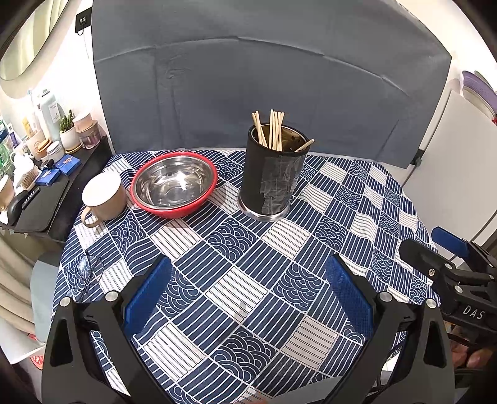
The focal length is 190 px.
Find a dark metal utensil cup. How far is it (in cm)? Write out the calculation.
Pixel: (271, 173)
Edge pixels: (243, 168), (298, 177)
Size in the image = sqrt((298 - 243)^2 + (177 - 168)^2) = 56 px
Actual size ≈ 9.6 cm
Distance = focal length * actual size / size in the image = 190 * 9.6 / 56 = 32.6 cm
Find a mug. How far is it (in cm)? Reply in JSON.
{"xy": [104, 194], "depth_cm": 29.7}
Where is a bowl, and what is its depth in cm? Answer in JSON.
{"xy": [175, 183], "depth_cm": 39.9}
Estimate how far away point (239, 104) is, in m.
0.43
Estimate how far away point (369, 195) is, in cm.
47.4
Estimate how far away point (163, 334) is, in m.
0.21
